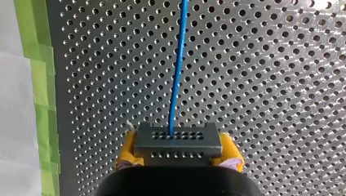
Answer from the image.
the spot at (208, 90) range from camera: 15 inches.
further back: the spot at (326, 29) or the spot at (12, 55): The spot at (12, 55).
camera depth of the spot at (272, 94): 14 inches.
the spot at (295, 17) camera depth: 12 inches.
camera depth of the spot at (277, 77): 14 inches.
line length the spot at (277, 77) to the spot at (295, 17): 3 inches.
